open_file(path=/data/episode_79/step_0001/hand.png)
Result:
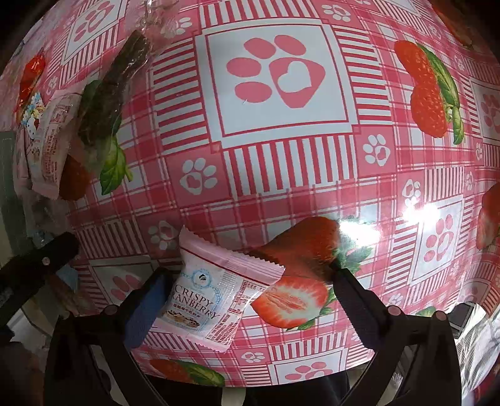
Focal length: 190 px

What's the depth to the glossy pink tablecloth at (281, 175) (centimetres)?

9.2 centimetres

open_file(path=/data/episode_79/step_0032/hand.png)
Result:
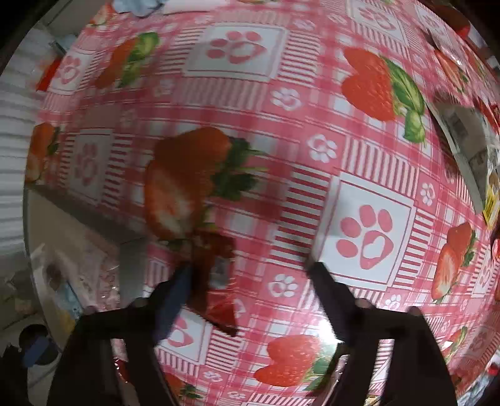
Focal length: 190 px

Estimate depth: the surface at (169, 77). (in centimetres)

12.9 centimetres

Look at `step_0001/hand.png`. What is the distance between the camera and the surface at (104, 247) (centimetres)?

10.7 centimetres

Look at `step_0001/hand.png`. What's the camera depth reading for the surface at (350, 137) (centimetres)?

8.6 centimetres

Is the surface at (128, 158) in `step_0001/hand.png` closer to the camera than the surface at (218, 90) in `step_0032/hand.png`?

yes

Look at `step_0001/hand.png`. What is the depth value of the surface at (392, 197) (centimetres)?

9.2 centimetres

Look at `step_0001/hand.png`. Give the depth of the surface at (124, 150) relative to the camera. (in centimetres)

9.1 centimetres

